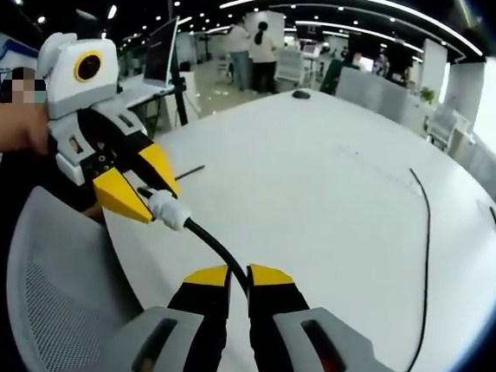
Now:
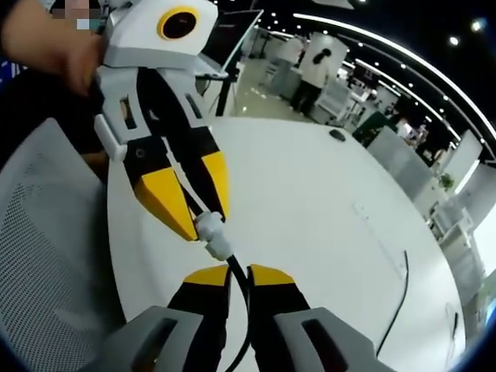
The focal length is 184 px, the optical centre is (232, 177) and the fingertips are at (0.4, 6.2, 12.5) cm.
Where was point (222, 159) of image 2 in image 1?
[160, 148]
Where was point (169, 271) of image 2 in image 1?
[174, 270]
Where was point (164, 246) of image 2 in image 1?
[164, 251]
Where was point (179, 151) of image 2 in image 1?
[123, 157]
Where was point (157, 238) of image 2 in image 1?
[156, 246]
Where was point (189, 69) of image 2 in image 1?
[115, 95]
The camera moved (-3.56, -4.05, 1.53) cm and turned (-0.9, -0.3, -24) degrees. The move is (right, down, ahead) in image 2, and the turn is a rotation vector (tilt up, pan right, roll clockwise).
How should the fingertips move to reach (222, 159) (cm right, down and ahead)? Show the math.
In image 1: (160, 148)
Lens distortion: too large to triangulate
Depth by eye ~ 13.2 cm
Right of the camera = (x - centre x) * depth / focal length = (222 - 232) * 13.2 / 184 = -0.7 cm
Down from the camera = (y - centre y) * depth / focal length = (159 - 177) * 13.2 / 184 = -1.3 cm
Offset = (right, down, depth) - fingertips = (-0.7, -1.3, 13.2) - (0.4, 6.2, 12.5) = (-1.1, -7.5, 0.7) cm
Would closing now pinch that exact spot? no
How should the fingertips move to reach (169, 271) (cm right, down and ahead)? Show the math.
In image 1: (174, 270)
Lens distortion: too large to triangulate
Depth by eye ~ 22.6 cm
Right of the camera ~ -9.0 cm
Down from the camera ~ 13.4 cm
Offset = (right, down, depth) - fingertips = (-9.0, 13.4, 22.6) - (0.4, 6.2, 12.5) = (-9.4, 7.2, 10.1) cm
Would closing now pinch that exact spot? no
